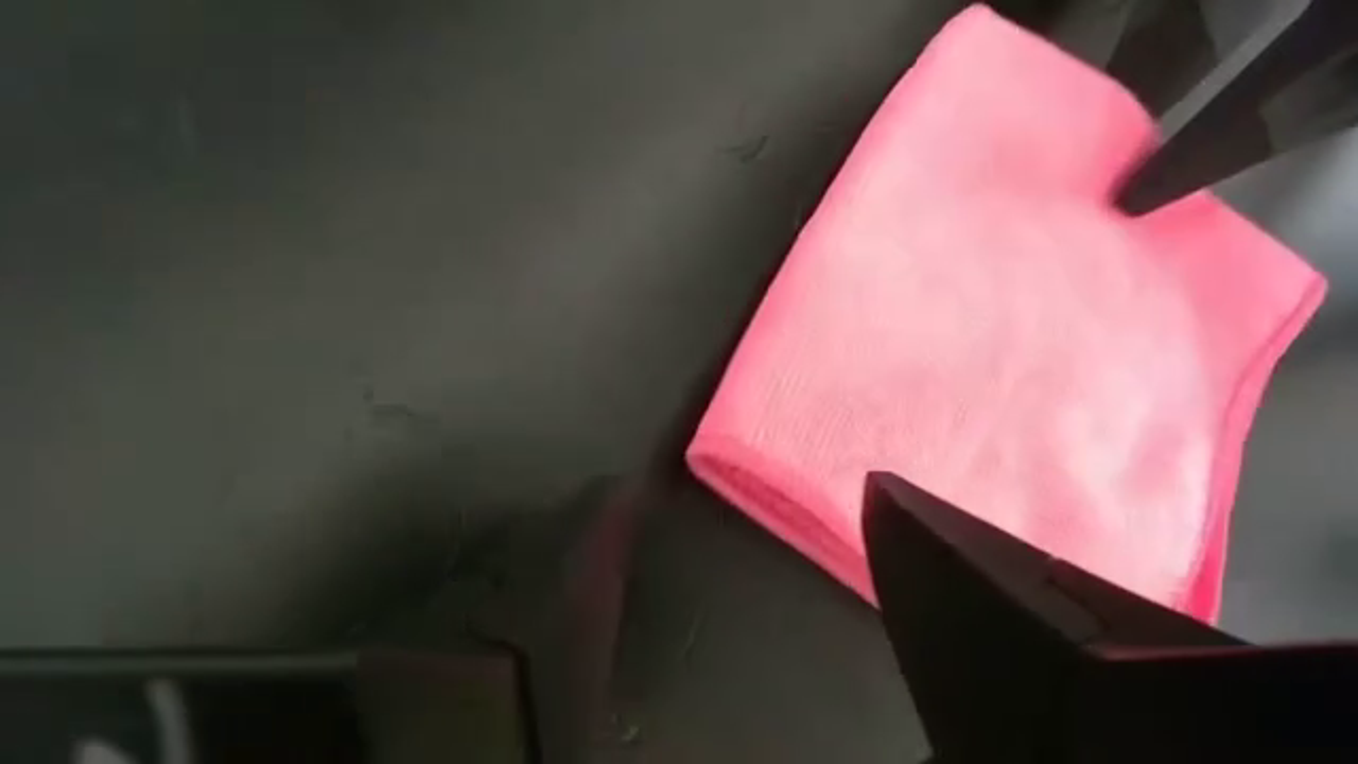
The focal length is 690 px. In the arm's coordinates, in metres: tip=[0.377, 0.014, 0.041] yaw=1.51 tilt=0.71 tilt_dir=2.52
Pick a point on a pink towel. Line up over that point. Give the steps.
Pink towel: at (1011, 346)
Spot straight below the gripper: (650, 519)
Gap right in the picture ≈ 0.078 m
Gap up in the picture ≈ 0.040 m
Picture right, in the arm's axes = (cos(yaw), sin(yaw)) = (cos(1.51), sin(1.51)) = (0.061, 0.998)
Picture up, in the arm's axes = (-sin(yaw), cos(yaw)) = (-0.998, 0.061)
Move = gap right × picture right + gap up × picture up = 0.078 × (0.061, 0.998) + 0.040 × (-0.998, 0.061) = (-0.035, 0.080) m
New position = tip + move = (0.377, 0.014) + (-0.035, 0.080) = (0.342, 0.094) m
Distance to move = √((-0.035)² + 0.080²) = 0.087 m
Lined up before moving (within 0.02 m)? 0.087 ≥ 0.02, so no
